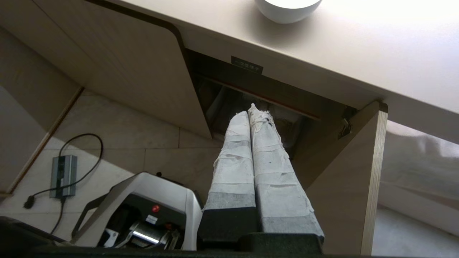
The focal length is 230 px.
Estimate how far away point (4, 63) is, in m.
0.99
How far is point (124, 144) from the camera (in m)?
1.33
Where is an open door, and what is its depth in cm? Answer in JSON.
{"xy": [344, 186], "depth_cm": 43.6}
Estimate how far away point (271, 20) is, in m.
0.39
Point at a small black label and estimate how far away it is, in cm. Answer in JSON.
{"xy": [247, 65], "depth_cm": 47.1}
